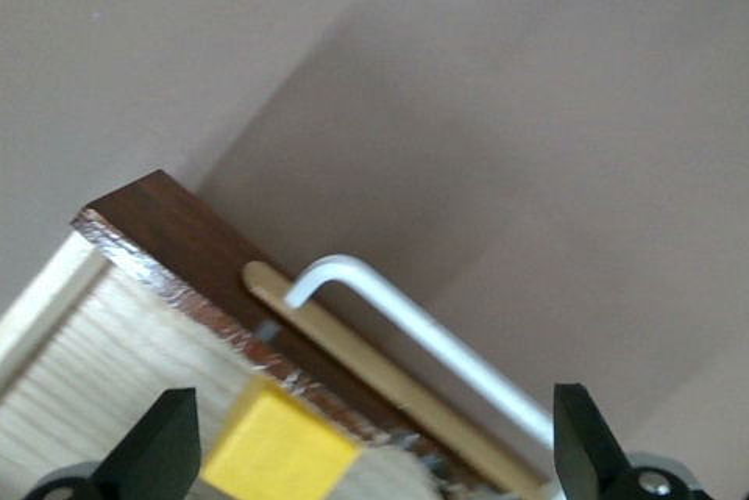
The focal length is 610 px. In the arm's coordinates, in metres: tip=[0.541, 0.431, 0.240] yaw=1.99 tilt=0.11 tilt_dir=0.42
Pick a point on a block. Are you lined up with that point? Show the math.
Block: at (281, 455)
Where the gripper would land: (395, 186)
Gap right in the image ≈ -0.044 m
Gap up in the image ≈ -0.066 m
Image right, in the arm's axes = (cos(yaw), sin(yaw)) = (cos(1.99), sin(1.99)) = (-0.407, 0.913)
Image up, in the arm's axes = (-sin(yaw), cos(yaw)) = (-0.913, -0.407)
Move = gap right * image right + gap up * image up = -0.044 * (-0.407, 0.913) + (-0.066) * (-0.913, -0.407) = (0.078, -0.013) m
Goal = tip + move = (0.541, 0.431) + (0.078, -0.013) = (0.619, 0.418) m
Distance to move = sqrt(0.078^2 + (-0.013)^2) = 0.079 m
Lined up (within 0.02 m)? 0.079 >= 0.02, so no
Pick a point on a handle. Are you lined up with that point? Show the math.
Handle: at (412, 324)
Where the gripper would land: (395, 186)
Gap right in the image ≈ 0.009 m
Gap up in the image ≈ -0.026 m
Image right, in the arm's axes = (cos(yaw), sin(yaw)) = (cos(1.99), sin(1.99)) = (-0.407, 0.913)
Image up, in the arm's axes = (-sin(yaw), cos(yaw)) = (-0.913, -0.407)
Move = gap right * image right + gap up * image up = 0.009 * (-0.407, 0.913) + (-0.026) * (-0.913, -0.407) = (0.020, 0.019) m
Goal = tip + move = (0.541, 0.431) + (0.020, 0.019) = (0.561, 0.450) m
Distance to move = sqrt(0.020^2 + 0.019^2) = 0.028 m
Lined up (within 0.02 m)? 0.028 >= 0.02, so no
